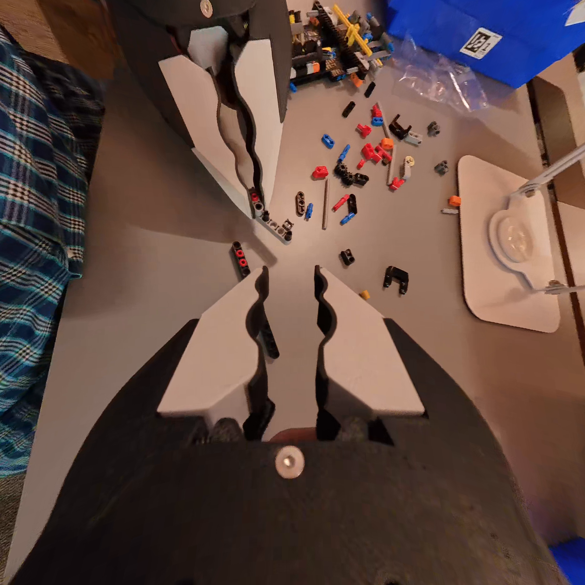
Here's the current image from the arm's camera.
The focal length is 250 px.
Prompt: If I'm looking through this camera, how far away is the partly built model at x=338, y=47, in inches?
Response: 11.3 inches

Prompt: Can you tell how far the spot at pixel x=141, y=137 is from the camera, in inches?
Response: 8.2 inches

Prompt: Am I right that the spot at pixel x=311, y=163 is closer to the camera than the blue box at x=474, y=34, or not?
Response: yes

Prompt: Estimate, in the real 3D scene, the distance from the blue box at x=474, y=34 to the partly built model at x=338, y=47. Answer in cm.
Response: 20.9 centimeters

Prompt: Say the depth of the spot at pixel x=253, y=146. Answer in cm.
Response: 16.8 centimeters

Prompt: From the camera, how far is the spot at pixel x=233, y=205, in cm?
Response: 22.1 centimeters

